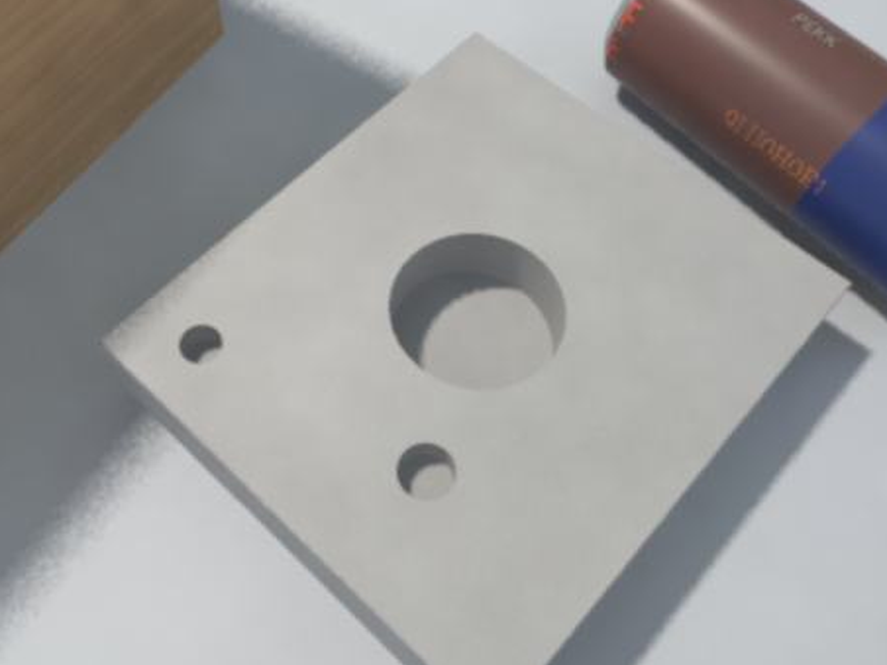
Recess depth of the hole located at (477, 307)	2.2 centimeters
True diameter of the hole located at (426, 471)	1.5 centimeters
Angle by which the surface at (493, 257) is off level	90 deg
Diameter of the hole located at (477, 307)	4.9 centimeters
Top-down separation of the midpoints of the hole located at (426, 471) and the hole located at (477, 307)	4.9 centimeters
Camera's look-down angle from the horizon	63 deg
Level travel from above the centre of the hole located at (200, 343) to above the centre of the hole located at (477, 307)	7.6 centimeters
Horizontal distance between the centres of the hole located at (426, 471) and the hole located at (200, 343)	6.9 centimeters
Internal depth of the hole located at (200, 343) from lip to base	1.0 centimeters
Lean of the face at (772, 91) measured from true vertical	46 deg
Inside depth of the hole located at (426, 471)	0.9 centimeters
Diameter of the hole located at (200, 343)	1.2 centimeters
